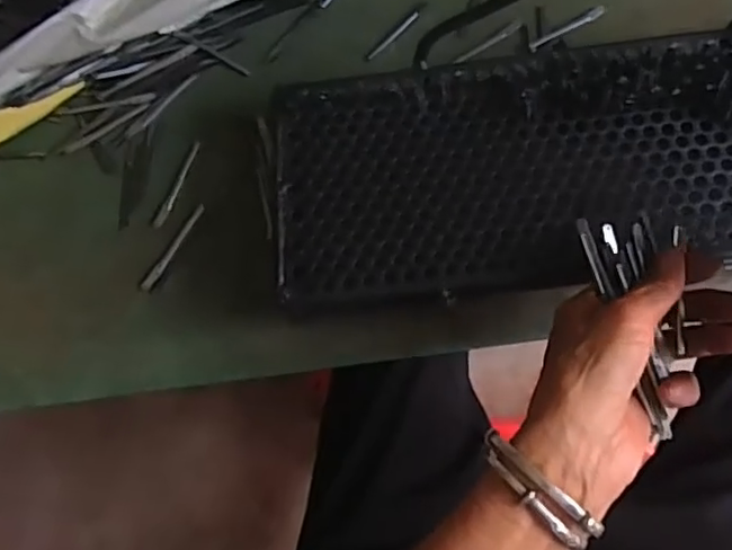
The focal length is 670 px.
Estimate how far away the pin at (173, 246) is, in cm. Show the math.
Edge pixels: (204, 207), (142, 291)
Actual size ≈ 7.3 cm
Apparent size = √((204 − 142)² + (291 − 207)²) = 104 px
Depth = focal length × actual size ÷ apparent size = 670 × 7.3 ÷ 104 = 47.0 cm
